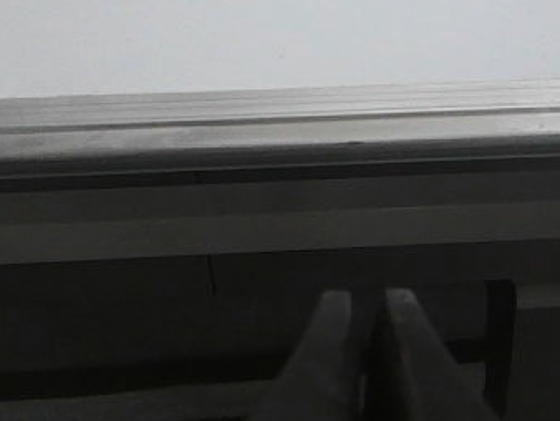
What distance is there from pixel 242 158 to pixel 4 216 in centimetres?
6.8

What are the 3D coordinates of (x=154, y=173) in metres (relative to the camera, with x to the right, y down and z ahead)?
(-0.034, -0.010, 0.229)

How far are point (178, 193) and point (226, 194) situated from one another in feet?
0.04

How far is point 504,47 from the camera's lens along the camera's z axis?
0.743 ft

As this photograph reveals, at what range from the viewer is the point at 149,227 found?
0.776 ft

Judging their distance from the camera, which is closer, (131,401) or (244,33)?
(244,33)

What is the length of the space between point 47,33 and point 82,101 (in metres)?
0.02

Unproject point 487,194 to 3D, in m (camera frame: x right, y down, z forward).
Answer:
(0.058, -0.004, 0.226)

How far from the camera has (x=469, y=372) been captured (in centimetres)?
32.1

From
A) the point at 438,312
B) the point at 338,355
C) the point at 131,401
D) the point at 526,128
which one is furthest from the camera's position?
the point at 131,401

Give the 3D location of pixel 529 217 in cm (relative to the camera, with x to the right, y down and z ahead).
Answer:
(7.1, 0.2, 23.1)

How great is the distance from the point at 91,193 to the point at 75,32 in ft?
0.15

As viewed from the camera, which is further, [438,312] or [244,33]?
[438,312]

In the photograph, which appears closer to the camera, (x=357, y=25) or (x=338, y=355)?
(x=338, y=355)

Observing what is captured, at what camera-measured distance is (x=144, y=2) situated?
0.23 metres

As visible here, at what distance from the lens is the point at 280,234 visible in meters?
0.24

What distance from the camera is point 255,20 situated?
23.2cm

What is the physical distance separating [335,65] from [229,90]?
31 mm

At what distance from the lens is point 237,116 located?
0.757ft

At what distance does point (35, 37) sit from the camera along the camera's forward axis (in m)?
0.24

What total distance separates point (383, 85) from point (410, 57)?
0.01m

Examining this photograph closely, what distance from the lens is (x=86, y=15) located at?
236 mm

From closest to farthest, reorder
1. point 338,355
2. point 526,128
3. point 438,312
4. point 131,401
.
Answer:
point 338,355
point 526,128
point 438,312
point 131,401
